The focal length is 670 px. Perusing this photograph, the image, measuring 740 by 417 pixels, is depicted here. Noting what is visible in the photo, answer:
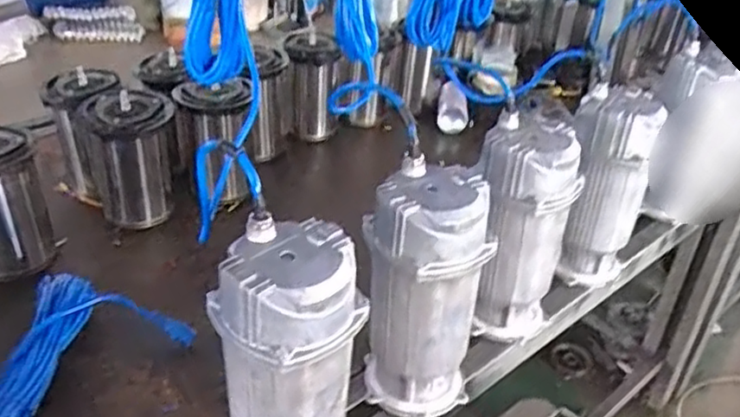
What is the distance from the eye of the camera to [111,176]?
1.114m

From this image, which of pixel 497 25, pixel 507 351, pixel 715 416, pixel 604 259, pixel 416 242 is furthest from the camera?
pixel 715 416

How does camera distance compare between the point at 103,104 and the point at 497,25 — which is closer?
the point at 103,104

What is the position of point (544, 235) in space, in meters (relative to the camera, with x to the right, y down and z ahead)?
(0.225, 0.035, 0.861)

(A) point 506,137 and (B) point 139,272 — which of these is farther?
(B) point 139,272

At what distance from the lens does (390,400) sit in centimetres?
84.6

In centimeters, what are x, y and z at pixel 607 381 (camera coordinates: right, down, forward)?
(73.6, 53.5, 206.7)

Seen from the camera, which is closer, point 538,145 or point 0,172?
point 538,145

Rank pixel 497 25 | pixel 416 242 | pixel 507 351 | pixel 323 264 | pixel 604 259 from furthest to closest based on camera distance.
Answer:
pixel 497 25, pixel 604 259, pixel 507 351, pixel 416 242, pixel 323 264

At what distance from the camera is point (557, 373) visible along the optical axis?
206.4 cm

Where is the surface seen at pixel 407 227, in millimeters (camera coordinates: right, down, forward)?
(39, 20, 693)

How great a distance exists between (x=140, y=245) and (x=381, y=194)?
591 mm

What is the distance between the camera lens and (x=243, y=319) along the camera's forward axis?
57.8 cm

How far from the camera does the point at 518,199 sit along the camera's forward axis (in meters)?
0.827

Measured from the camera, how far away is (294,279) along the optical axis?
0.574m

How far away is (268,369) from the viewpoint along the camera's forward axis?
601 millimetres

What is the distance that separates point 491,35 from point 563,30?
0.301 m

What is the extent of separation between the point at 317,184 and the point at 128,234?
388mm

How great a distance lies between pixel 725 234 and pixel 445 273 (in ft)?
4.086

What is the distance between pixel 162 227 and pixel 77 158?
0.683ft

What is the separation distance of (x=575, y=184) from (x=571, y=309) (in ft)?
0.920

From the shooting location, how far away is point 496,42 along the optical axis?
1744mm

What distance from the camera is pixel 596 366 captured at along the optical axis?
2.097 meters
